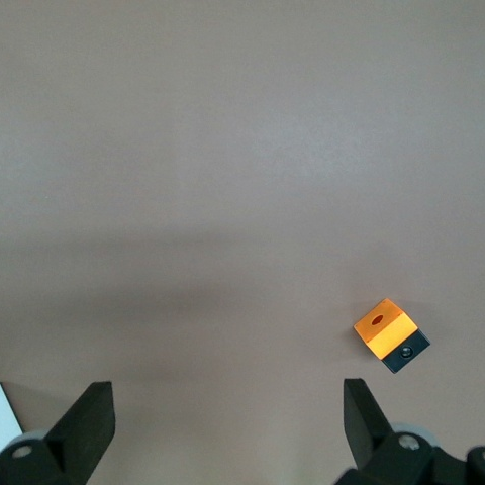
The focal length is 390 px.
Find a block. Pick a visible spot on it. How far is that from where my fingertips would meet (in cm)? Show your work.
Where the fingertips would meet: pixel (229, 386), depth: about 16.4 cm
Block: pixel (390, 333), depth: about 55.2 cm
Forward = object depth - fingertip depth = 55.2 - 16.4 = 38.8 cm
Right of the fingertips: about 20.2 cm
Down from the fingertips: about 6.8 cm
Total distance = sqrt(forward^2 + right^2 + down^2) = sqrt(38.8^2 + 20.2^2 + 6.8^2) = 44.3 cm
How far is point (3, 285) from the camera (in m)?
0.614
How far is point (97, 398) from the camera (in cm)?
13.3
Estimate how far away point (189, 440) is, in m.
0.661
